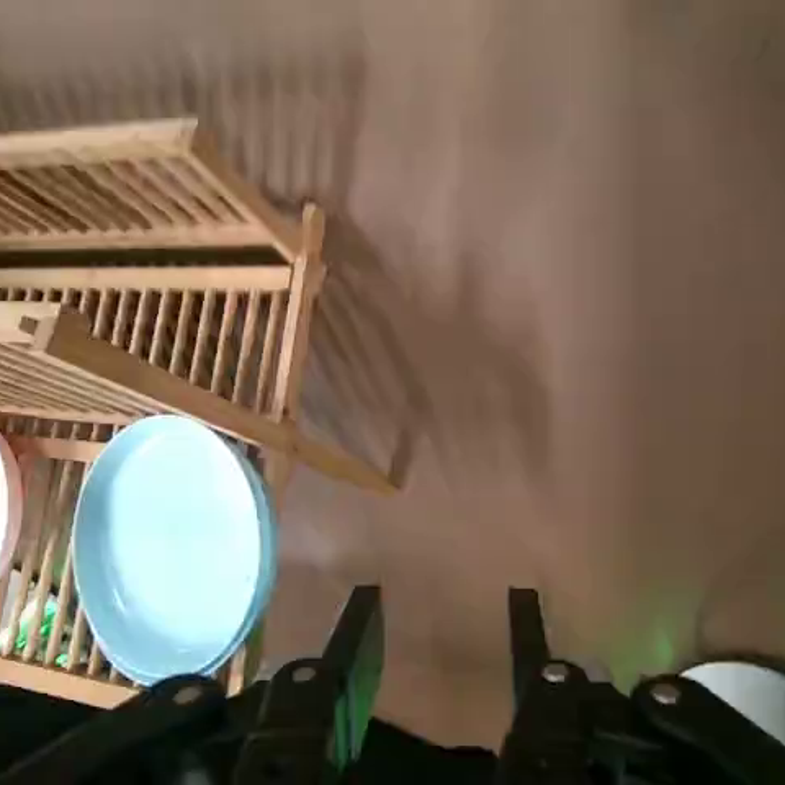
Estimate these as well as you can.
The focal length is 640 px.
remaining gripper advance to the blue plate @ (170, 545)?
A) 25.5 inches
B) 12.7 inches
B
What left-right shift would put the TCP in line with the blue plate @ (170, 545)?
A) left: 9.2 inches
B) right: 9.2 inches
A
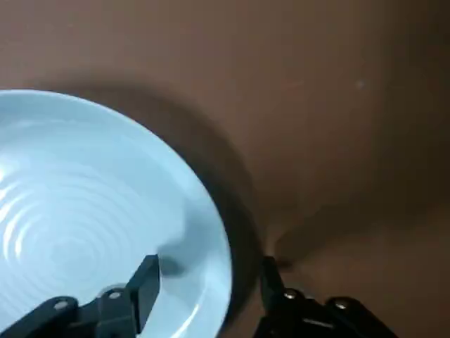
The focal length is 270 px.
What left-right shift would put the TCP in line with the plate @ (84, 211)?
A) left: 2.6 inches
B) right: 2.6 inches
A
